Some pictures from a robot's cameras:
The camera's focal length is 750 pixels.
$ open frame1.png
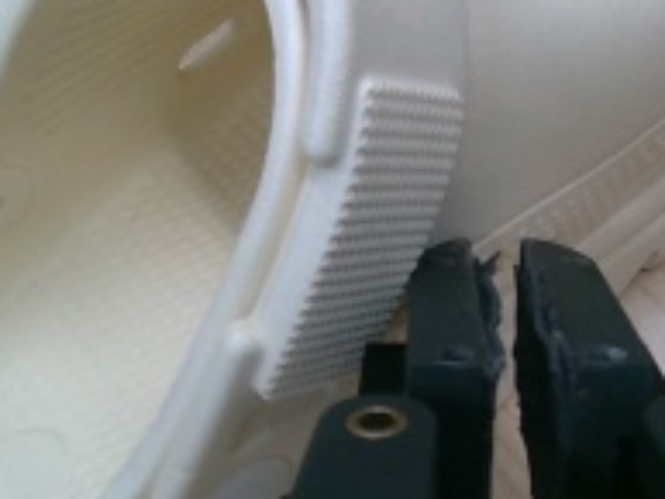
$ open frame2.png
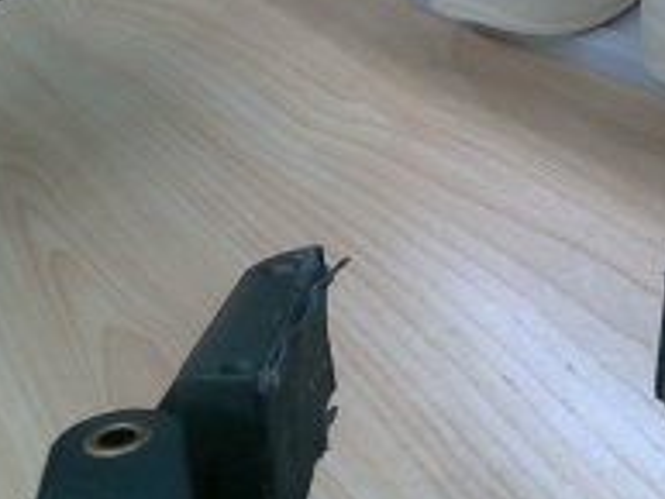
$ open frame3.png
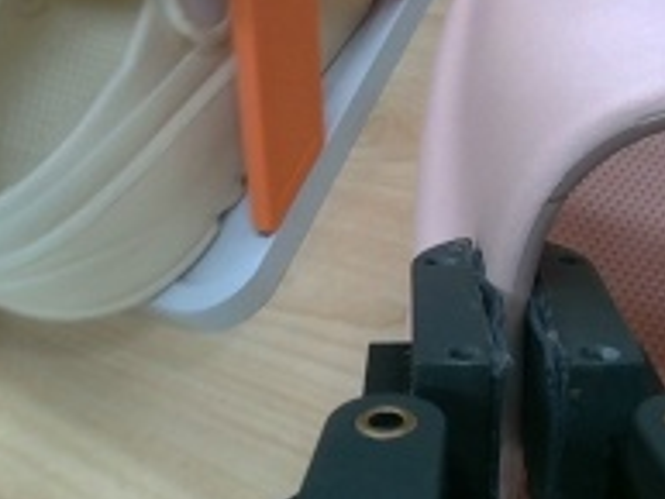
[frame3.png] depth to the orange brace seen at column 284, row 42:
9 in
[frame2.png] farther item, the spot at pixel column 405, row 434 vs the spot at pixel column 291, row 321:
The spot at pixel column 405, row 434
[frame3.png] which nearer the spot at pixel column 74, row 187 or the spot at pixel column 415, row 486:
The spot at pixel column 415, row 486
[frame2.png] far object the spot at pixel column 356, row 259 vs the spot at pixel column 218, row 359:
The spot at pixel column 356, row 259
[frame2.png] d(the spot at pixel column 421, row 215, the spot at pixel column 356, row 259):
1 in
